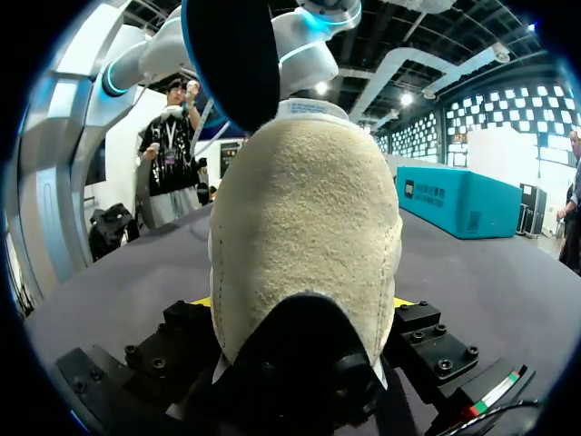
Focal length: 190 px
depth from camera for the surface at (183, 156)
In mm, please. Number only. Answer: 1146
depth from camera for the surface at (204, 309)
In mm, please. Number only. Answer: 73
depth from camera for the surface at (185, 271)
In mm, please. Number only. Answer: 189
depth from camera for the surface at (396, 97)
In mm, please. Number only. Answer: 5453
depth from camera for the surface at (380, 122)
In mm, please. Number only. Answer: 6482
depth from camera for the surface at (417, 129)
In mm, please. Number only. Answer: 5775
